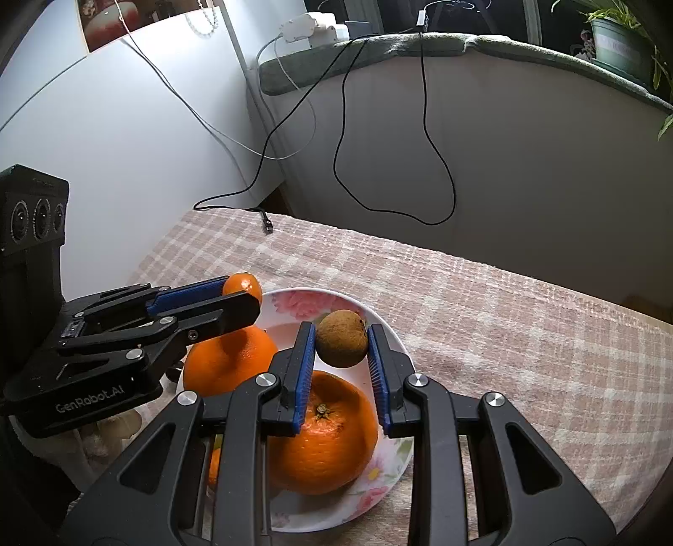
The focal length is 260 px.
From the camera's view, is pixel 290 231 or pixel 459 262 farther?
pixel 290 231

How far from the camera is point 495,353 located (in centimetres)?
16.0

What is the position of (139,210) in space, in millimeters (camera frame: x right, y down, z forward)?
(-357, -99, 361)

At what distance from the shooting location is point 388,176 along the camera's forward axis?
50.0cm

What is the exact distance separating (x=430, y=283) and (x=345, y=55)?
0.394 m

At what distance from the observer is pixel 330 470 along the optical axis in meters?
0.092

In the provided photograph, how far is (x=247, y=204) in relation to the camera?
58.5 cm

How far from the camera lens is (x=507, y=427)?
0.170 ft

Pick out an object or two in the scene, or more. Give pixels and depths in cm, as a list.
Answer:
- mandarin (243,284): 13.8 cm
- small brown fruit (342,338): 10.9 cm

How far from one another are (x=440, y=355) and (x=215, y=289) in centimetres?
16.0

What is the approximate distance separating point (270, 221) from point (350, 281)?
15.0 cm

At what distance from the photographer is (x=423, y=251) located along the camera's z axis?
242 millimetres

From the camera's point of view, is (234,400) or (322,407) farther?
(322,407)

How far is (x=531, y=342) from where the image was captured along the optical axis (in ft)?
0.507

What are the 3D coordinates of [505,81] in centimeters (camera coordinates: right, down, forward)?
(24.5, -27.0, 24.7)

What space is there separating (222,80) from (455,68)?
1.493 ft

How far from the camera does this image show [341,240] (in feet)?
0.908

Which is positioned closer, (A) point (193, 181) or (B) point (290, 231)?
(B) point (290, 231)
